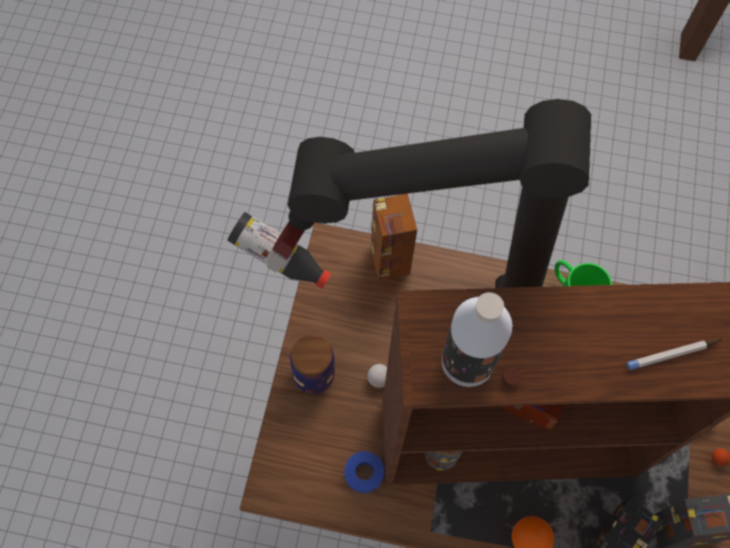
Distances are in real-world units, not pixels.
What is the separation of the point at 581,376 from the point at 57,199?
2046 millimetres

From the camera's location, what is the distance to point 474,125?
2.878 meters

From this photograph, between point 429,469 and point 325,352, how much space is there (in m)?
0.280

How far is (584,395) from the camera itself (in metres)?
1.119

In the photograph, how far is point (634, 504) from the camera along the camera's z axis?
59.33 inches

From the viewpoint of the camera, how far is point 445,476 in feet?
5.194

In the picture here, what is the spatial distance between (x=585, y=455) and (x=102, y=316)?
5.018ft

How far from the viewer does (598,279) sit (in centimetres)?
168.5

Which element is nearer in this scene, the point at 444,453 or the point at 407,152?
the point at 407,152

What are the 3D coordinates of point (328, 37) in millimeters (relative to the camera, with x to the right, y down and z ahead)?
(-121, -789, 3005)

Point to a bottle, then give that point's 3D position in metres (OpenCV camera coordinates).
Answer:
(264,241), at (-0.163, -0.052, 1.451)

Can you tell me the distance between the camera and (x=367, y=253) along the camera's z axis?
1.767m

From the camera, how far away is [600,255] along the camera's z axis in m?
2.702

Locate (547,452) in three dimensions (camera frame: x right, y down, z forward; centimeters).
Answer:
(32.7, 31.8, 160.4)

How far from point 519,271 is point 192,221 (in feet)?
5.135

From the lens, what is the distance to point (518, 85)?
2.944 metres

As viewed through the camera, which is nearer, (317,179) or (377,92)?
(317,179)

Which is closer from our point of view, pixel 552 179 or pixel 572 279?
pixel 552 179
